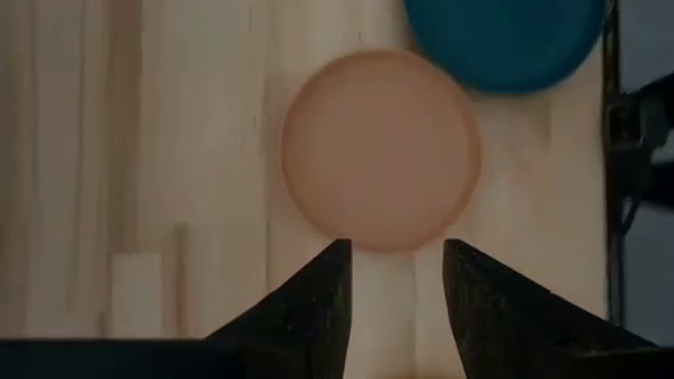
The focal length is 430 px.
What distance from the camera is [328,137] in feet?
1.33

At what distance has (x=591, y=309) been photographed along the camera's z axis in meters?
0.42

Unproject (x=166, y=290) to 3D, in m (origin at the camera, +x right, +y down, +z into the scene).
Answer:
(-0.154, 0.092, 0.398)

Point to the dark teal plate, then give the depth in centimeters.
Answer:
[503,13], 40.7 centimeters

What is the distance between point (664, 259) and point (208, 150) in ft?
1.57

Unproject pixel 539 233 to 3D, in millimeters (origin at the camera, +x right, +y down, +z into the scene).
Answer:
(204, 45, 417)

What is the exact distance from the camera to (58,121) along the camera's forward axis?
0.39 meters

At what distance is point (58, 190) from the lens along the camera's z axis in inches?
15.50

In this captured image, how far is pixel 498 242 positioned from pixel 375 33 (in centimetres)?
23.8

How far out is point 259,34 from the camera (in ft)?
1.32

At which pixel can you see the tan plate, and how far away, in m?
(381, 149), 0.406 m

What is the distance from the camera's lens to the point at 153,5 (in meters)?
0.40

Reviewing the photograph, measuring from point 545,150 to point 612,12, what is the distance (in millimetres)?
165

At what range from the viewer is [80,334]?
393mm

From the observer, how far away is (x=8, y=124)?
0.39 metres

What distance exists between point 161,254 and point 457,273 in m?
0.36
